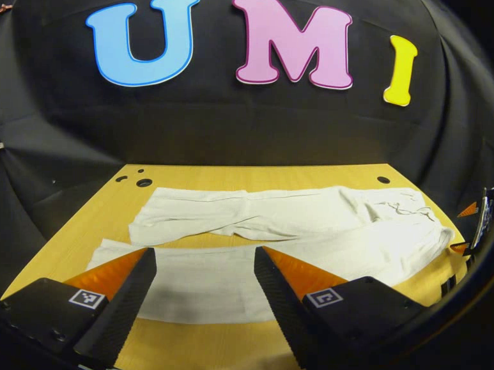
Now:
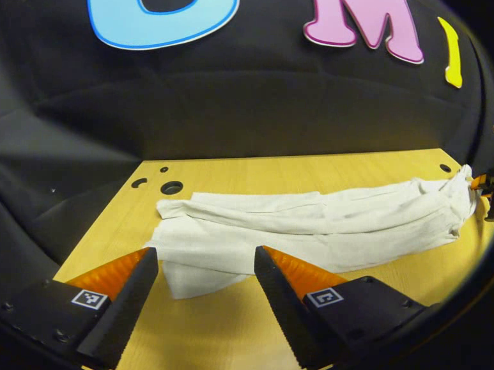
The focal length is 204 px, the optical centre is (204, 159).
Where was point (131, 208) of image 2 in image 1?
[112, 196]
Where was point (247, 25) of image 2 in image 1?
[198, 69]
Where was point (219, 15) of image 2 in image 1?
[177, 66]
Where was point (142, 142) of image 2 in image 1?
[127, 150]
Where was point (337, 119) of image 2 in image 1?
[268, 137]
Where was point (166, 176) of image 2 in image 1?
[141, 175]
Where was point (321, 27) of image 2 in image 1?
[249, 70]
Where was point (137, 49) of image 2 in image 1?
[126, 85]
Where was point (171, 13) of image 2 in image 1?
[148, 61]
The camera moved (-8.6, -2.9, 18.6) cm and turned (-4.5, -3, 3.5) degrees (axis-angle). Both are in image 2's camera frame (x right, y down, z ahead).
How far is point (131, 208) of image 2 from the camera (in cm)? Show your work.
In image 1: (112, 196)
Lens distortion: too large to triangulate
Depth ≈ 42.9 cm
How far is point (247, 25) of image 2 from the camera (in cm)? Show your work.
In image 1: (198, 69)
Lens distortion: too large to triangulate
Depth ≈ 28.0 cm
